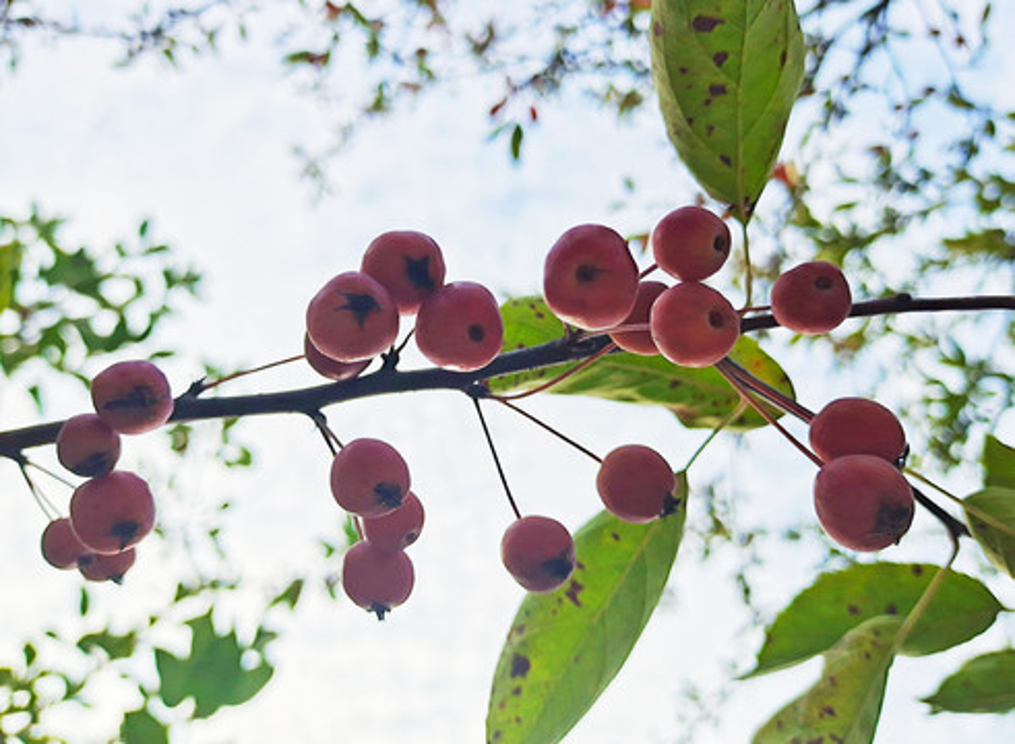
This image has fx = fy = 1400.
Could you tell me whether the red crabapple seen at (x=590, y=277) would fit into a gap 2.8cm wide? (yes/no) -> yes
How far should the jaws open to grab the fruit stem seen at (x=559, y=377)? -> Probably around 0.1cm.
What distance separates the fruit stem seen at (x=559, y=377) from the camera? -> 23.0cm from the camera.
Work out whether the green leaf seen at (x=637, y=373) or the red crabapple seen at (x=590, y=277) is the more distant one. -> I'd go with the green leaf.
